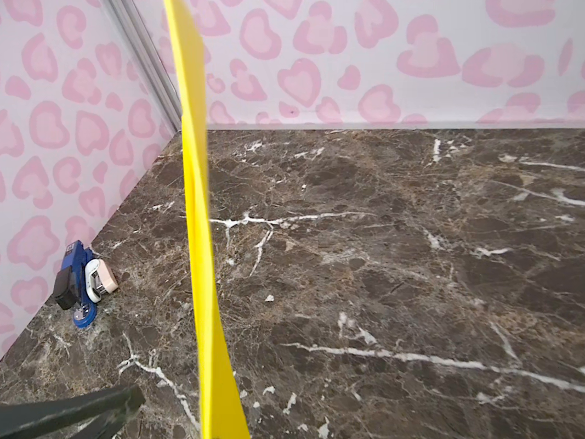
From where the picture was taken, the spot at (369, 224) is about 18.7in away.
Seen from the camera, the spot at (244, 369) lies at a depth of 15.1in.
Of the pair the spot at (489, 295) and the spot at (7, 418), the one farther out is the spot at (489, 295).
